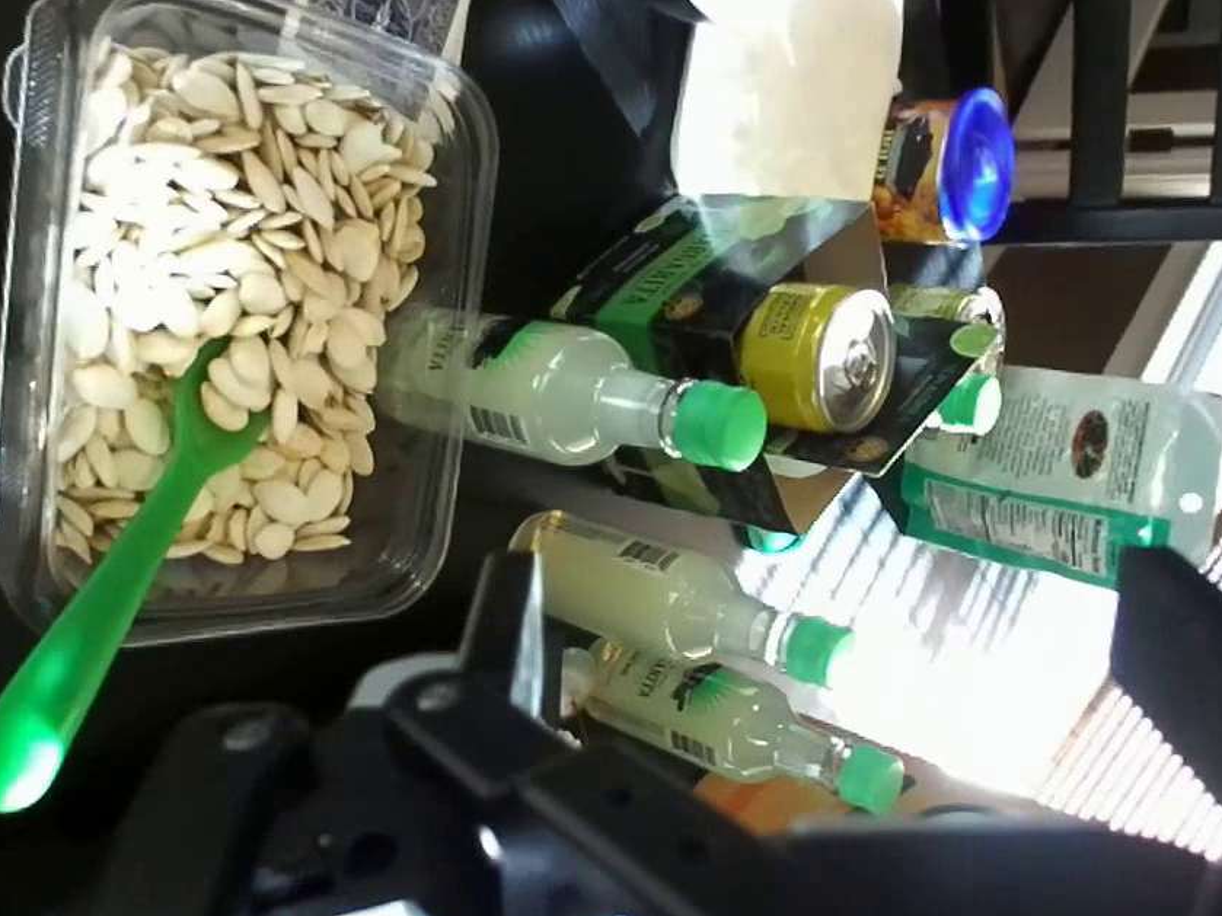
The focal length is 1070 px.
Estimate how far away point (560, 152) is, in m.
0.470
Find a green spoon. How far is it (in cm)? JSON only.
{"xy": [12, 759], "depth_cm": 24.9}
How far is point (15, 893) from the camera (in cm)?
33.0
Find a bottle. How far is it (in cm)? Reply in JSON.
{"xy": [640, 591], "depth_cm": 43.8}
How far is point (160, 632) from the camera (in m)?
0.316
